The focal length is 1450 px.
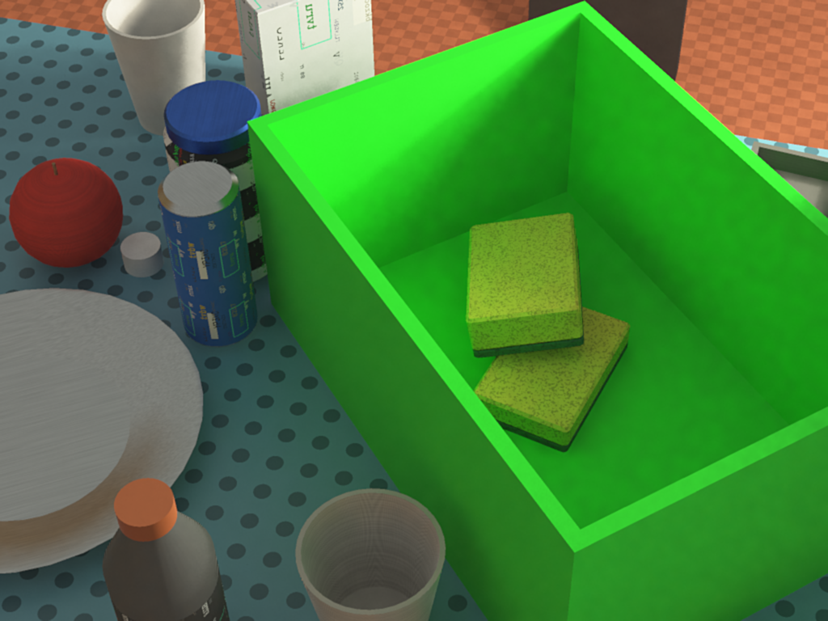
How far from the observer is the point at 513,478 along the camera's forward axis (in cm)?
74.1

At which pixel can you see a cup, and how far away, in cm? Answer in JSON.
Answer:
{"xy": [158, 56], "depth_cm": 112.1}

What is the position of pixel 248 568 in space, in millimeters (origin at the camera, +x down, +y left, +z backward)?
(160, 103, -902)

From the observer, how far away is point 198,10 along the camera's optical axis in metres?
1.151

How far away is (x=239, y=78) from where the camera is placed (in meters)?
1.242

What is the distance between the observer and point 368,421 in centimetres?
94.4

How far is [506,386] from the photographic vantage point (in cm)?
96.4

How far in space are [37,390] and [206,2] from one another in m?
1.871

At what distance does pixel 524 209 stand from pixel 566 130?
7.2 centimetres

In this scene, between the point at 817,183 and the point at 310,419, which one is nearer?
the point at 310,419

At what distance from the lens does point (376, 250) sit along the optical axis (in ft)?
3.486

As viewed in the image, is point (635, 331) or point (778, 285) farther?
point (635, 331)

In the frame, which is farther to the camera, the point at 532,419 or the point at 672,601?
the point at 532,419

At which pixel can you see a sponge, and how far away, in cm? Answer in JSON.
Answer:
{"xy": [524, 286], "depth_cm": 97.6}

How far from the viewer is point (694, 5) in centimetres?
271.4

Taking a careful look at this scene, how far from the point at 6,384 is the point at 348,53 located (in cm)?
34.0

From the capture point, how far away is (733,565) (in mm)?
811

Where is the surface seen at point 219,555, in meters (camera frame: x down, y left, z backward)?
(0.153, 0.122, -0.909)

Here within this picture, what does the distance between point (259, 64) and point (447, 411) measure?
1.173 feet
